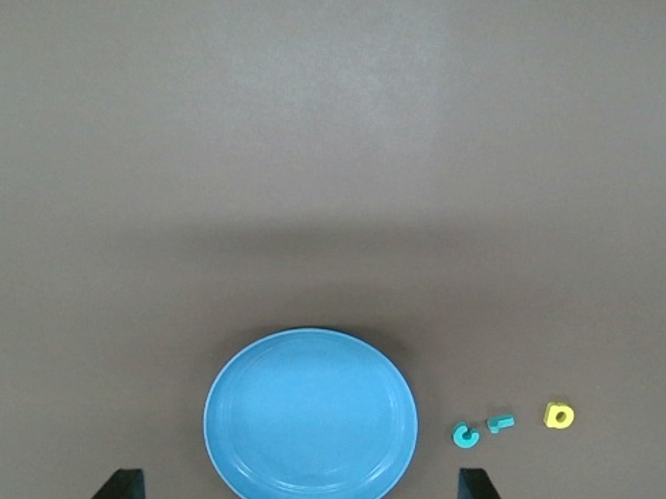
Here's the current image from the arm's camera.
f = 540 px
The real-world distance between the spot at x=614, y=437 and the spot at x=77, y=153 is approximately 22.3 in.
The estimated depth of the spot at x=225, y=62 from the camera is 17.7 in.
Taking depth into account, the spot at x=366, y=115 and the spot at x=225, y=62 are 4.9 in apart.
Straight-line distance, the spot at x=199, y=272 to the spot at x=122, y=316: 3.4 in.
